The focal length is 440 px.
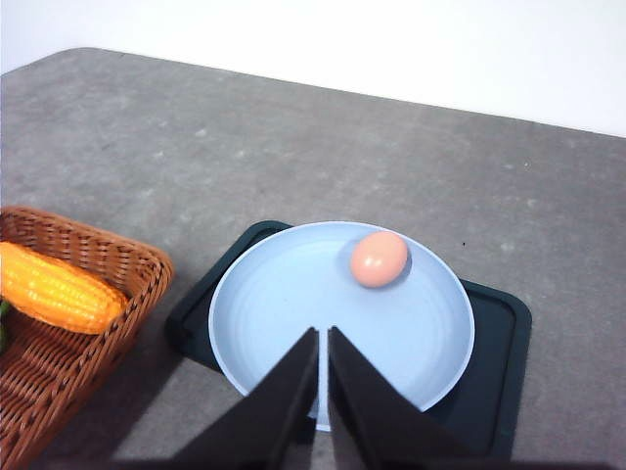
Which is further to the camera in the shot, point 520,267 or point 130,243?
point 520,267

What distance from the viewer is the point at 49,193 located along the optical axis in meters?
0.505

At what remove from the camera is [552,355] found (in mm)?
343

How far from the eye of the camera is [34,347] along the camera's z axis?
33.8 centimetres

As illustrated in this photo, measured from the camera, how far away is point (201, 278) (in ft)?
1.326

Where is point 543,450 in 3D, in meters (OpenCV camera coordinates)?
(0.145, 0.142, 0.290)

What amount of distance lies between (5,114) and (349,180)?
0.530m

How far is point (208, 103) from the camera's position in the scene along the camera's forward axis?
0.676 metres

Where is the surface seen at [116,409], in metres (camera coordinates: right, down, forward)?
(-0.144, 0.123, 0.312)

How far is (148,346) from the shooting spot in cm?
35.1

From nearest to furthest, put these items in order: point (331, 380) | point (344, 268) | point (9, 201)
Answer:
point (331, 380) → point (344, 268) → point (9, 201)

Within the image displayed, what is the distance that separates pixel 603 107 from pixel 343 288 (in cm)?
45.3

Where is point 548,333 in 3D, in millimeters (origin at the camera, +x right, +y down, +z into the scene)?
(183, 80, 359)

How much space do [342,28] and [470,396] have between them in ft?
1.771

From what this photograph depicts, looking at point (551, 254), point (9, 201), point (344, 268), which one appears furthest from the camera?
point (9, 201)

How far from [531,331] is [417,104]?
41.7cm

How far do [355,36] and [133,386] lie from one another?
54.9cm

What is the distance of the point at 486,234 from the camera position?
449 mm

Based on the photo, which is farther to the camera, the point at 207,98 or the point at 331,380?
the point at 207,98

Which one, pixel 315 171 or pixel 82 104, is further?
pixel 82 104

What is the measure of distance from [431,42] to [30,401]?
1.980ft

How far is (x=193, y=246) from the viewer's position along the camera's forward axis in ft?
1.436

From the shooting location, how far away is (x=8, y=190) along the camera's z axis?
0.508m
